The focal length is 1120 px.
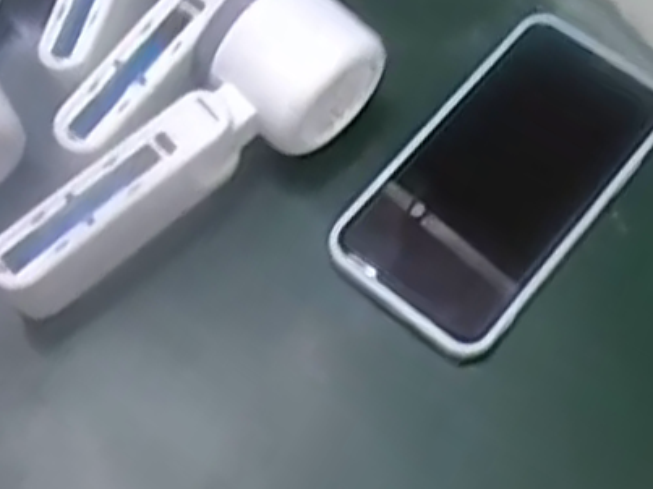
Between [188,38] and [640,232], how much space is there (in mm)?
189

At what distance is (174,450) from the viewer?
15.73 inches

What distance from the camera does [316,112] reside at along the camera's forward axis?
421mm

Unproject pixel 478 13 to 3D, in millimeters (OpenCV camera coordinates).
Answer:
(65, -99, 475)

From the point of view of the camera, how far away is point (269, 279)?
420 millimetres

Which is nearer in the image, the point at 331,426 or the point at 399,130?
the point at 331,426

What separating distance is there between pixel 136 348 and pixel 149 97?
9.2cm

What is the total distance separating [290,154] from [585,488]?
6.36 inches

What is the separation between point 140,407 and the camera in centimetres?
40.6

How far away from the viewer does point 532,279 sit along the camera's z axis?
0.422 metres

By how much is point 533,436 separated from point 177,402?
128 millimetres

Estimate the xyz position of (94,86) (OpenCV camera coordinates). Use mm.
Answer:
(-86, -58, 410)

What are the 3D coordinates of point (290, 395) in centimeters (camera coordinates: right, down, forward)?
(-1.3, 5.4, 40.8)

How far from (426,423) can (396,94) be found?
13.3 cm

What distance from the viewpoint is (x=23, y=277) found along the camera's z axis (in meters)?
0.382

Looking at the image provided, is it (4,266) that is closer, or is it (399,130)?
(4,266)

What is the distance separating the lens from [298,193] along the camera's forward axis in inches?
17.03

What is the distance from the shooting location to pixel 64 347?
41.3cm

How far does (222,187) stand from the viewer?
1.418 ft

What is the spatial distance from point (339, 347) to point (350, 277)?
0.026m
